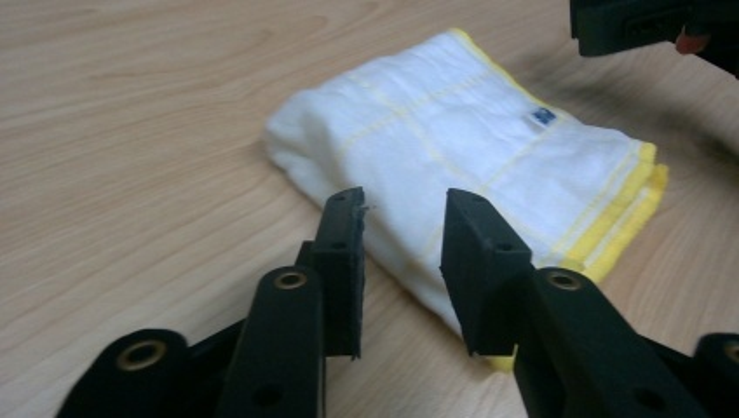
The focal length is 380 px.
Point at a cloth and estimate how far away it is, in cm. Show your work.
Position in the image: (424, 124)
Edges: (362, 64), (598, 279)
Apparent span = sqrt((598 - 362)^2 + (279 - 64)^2) = 319 px
Actual span ≈ 13.3 cm
Depth = focal length * actual span / apparent span = 380 * 13.3 / 319 = 15.8 cm
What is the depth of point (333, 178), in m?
0.148
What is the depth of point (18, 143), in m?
0.149
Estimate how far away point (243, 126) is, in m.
0.177
